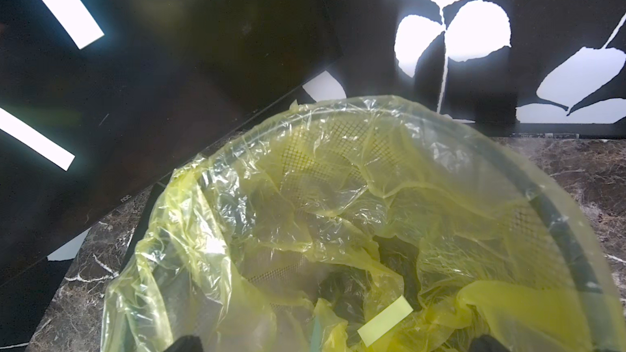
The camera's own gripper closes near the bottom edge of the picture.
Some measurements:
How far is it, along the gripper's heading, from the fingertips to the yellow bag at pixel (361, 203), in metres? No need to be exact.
I'd say 0.17 metres.

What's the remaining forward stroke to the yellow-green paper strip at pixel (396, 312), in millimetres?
Approx. 165 millimetres.

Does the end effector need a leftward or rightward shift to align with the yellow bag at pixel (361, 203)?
It's right for the yellow bag at pixel (361, 203).

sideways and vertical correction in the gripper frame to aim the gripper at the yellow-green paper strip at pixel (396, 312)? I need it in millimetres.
Go 74 millimetres to the right and 170 millimetres down.

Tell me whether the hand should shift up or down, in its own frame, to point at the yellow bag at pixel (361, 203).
In the end effector's frame, the vertical direction toward the yellow bag at pixel (361, 203) is down.

